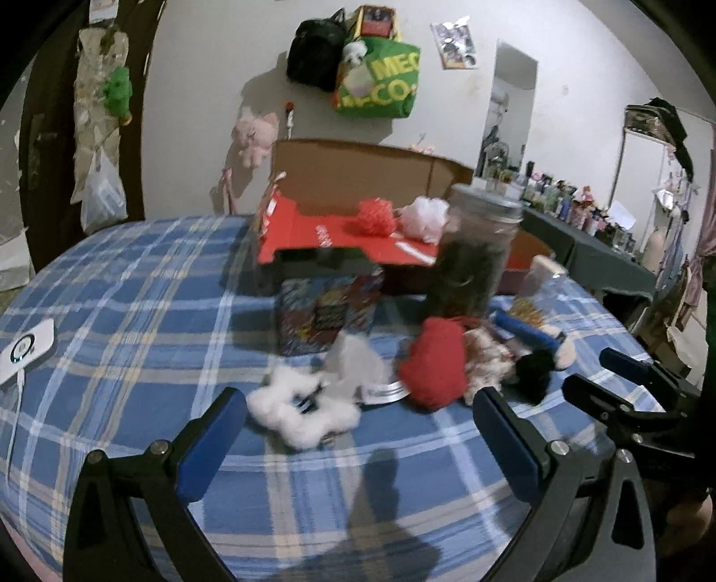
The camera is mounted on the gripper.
Determine whether the spot at pixel (275, 472) or the spot at pixel (446, 82) is closer to the camera.
Answer:
spot at pixel (275, 472)
Determine whether the spot at pixel (371, 515) is positioned at a distance of less than 200mm from the camera. Answer yes or no.
Answer:
yes
Of the spot at pixel (389, 255) and the spot at pixel (415, 347), which sits deeper in the scene?
Answer:
spot at pixel (389, 255)
So how far is the spot at pixel (383, 306) from the spot at pixel (415, 347)? (Unit: mm) Just the number.
Answer:
77
i need the depth for the spot at pixel (285, 290)
(Unit: mm) Just the number.
Answer:
155
The spot at pixel (383, 306) is how far from the camera? (Unit: mm) Just the number.
Answer:
256
Checking: how far is the spot at pixel (446, 82) from the spot at pixel (285, 290)? (Unit: mm) Just the number.
Answer:
1397
